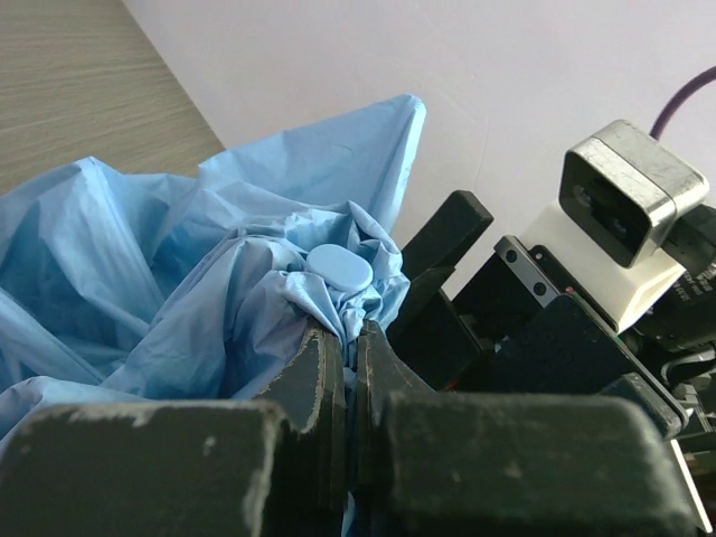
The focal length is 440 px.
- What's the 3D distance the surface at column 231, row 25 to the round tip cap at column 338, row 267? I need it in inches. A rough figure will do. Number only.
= 26
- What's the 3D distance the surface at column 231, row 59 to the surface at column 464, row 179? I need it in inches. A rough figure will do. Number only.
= 16
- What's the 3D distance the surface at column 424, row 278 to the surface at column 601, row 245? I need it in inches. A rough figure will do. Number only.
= 3
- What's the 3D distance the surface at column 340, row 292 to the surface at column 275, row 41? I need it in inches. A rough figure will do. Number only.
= 25
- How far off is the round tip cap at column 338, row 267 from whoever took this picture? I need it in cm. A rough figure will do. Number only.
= 14
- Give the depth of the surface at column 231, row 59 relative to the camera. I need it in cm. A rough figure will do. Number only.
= 69
